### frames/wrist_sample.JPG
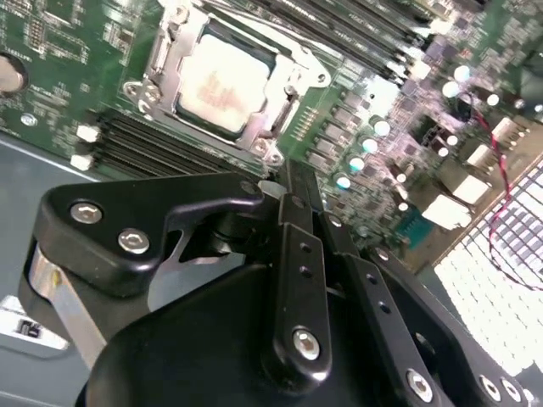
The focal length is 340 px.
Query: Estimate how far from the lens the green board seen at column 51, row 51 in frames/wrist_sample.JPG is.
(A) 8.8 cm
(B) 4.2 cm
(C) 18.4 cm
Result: (C)
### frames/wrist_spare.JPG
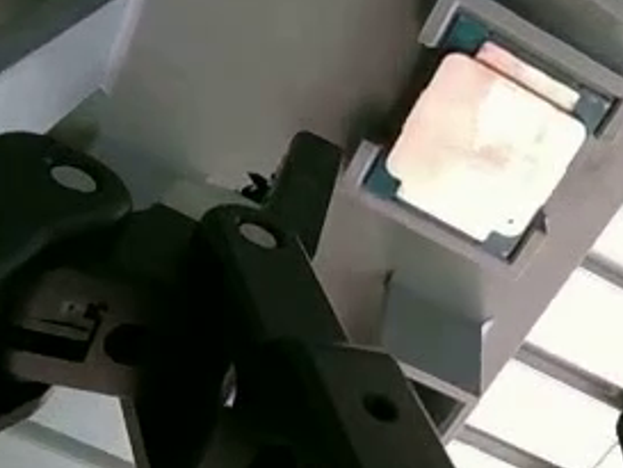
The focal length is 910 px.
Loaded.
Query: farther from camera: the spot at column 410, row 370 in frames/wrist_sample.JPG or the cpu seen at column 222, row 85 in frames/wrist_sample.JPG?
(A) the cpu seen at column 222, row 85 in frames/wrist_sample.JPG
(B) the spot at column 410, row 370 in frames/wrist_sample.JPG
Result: (A)
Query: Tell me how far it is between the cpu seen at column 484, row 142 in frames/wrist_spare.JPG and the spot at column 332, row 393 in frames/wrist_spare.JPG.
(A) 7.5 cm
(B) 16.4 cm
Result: (B)
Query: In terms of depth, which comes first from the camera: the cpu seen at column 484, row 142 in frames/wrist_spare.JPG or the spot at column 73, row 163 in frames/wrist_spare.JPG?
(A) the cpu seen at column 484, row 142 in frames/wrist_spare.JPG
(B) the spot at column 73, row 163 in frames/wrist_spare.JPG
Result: (B)
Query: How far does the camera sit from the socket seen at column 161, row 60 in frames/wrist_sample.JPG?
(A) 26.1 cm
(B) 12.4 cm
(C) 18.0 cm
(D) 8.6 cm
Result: (C)
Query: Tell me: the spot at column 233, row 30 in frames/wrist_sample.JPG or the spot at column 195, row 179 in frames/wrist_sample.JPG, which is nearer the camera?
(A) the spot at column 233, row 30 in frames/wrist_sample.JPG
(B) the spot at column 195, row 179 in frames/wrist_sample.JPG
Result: (B)
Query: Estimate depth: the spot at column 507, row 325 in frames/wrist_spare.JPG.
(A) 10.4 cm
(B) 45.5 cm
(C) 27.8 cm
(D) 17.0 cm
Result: (C)
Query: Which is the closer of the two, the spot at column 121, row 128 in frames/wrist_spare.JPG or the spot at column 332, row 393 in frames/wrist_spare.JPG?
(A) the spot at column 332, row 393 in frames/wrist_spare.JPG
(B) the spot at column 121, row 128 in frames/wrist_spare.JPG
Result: (A)
